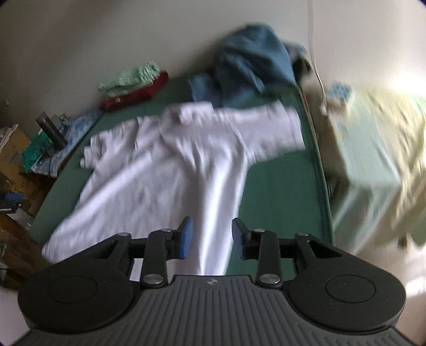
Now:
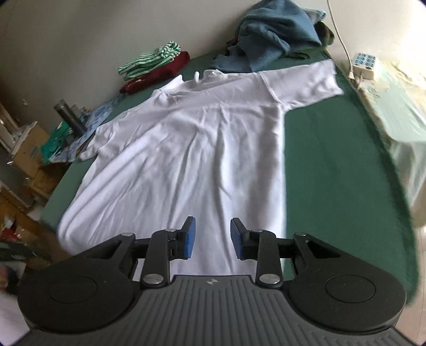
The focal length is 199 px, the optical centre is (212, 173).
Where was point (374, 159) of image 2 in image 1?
[316, 218]
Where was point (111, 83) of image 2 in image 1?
[90, 94]
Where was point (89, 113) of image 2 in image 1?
[68, 121]
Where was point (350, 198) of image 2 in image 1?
hidden
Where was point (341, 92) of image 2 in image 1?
[302, 146]
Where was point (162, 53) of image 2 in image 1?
[141, 76]
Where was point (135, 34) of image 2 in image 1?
[117, 49]
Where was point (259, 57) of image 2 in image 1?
[233, 93]
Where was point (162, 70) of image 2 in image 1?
[140, 93]
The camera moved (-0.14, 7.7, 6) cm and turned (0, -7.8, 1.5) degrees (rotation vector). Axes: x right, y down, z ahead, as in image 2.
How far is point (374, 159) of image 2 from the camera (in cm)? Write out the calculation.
Match in image 1: (316, 218)
Lens distortion: too large to triangulate
Depth by eye ≈ 17.1 cm
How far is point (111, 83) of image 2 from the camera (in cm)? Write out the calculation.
Match in image 1: (90, 94)
Lens distortion: too large to triangulate
Depth by eye ≈ 92.6 cm
